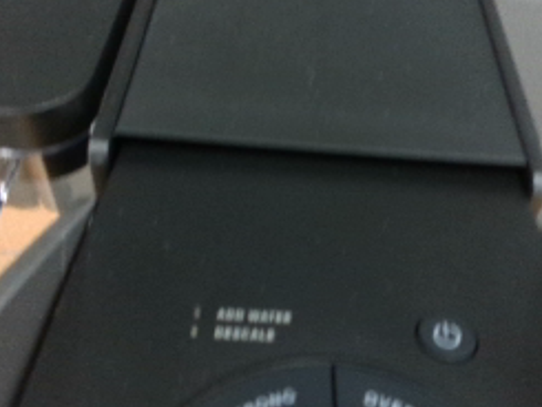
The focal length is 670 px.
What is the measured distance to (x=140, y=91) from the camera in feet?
0.618

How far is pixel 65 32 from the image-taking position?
20.5cm

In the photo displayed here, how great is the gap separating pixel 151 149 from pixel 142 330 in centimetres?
5.3

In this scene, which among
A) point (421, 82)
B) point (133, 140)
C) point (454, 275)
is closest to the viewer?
point (454, 275)

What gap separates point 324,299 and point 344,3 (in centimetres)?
12.1

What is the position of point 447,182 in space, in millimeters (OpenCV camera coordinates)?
(45, -5, 170)

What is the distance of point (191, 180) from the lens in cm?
16.6

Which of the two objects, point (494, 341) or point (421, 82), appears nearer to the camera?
point (494, 341)

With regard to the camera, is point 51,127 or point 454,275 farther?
point 51,127

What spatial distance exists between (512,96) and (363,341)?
0.099m

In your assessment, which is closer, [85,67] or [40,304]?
[40,304]

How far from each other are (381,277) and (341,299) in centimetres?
1.1

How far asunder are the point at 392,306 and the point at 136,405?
5.5 centimetres

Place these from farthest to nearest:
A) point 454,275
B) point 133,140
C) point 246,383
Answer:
1. point 133,140
2. point 454,275
3. point 246,383

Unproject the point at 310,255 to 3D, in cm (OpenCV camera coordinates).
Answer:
(0.9, 1.2, 15.2)

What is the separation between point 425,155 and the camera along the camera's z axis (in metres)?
0.177

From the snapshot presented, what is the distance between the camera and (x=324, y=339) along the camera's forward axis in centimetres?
13.7

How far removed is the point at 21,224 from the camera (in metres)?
0.206

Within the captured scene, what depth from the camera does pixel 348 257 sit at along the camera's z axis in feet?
0.498

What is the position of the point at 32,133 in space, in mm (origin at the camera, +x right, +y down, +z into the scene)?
(-67, -20, 195)

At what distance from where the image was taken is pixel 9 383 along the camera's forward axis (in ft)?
0.415

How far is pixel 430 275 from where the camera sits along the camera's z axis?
5.89 inches

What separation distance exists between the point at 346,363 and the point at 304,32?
0.117m
